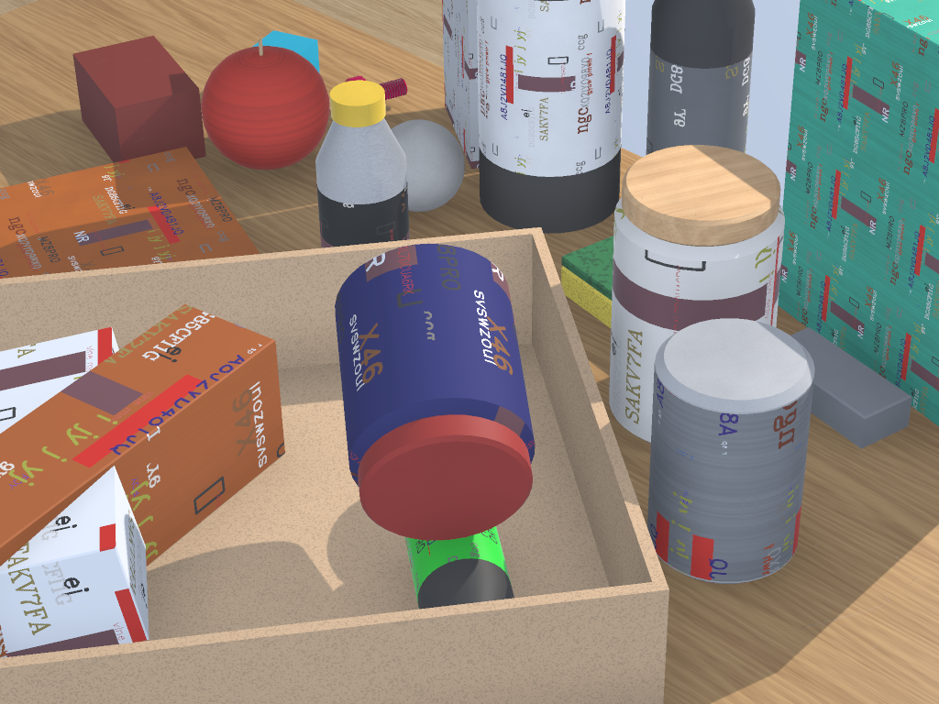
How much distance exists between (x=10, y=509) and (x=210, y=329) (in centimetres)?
16.0

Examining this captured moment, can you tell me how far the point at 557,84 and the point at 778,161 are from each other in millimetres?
565

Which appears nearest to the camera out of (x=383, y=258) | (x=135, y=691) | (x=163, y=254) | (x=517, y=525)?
(x=135, y=691)

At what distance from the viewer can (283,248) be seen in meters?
1.238

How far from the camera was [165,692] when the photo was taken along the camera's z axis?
2.808ft

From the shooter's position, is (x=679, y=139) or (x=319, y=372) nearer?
(x=319, y=372)

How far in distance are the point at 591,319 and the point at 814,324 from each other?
12.6cm

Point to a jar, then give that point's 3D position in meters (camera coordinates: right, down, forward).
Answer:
(434, 392), at (-0.015, 0.018, 0.892)

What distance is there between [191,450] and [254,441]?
0.168 feet

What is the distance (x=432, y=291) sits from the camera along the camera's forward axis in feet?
3.052

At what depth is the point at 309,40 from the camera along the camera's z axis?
1.391m

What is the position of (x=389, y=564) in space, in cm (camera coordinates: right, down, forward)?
(-3.9, 10.3, 99.3)

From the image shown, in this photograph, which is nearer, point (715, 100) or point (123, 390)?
point (123, 390)

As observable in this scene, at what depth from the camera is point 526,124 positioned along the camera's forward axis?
120.7cm

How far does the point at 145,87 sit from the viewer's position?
1.307 metres

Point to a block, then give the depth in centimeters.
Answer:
(138, 100), 129.3 centimeters

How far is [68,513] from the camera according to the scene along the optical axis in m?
0.922

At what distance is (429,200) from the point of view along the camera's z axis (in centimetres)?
124.5

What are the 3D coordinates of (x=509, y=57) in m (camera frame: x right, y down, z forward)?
(0.023, -0.172, 1.188)
